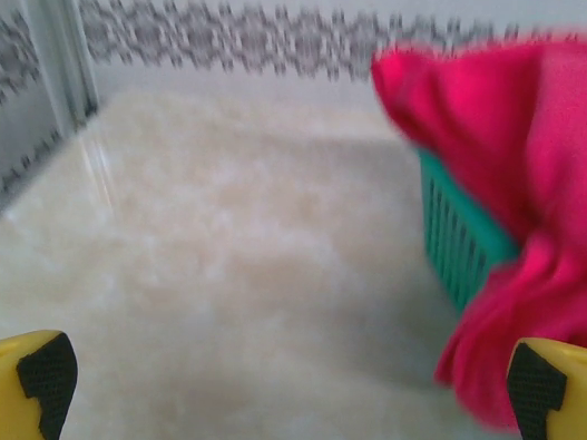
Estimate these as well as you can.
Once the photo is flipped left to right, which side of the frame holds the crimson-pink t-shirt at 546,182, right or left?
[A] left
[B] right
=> [A] left
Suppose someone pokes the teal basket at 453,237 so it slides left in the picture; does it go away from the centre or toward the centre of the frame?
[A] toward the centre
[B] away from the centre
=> [A] toward the centre
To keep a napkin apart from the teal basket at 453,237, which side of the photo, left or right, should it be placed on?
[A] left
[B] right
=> [A] left
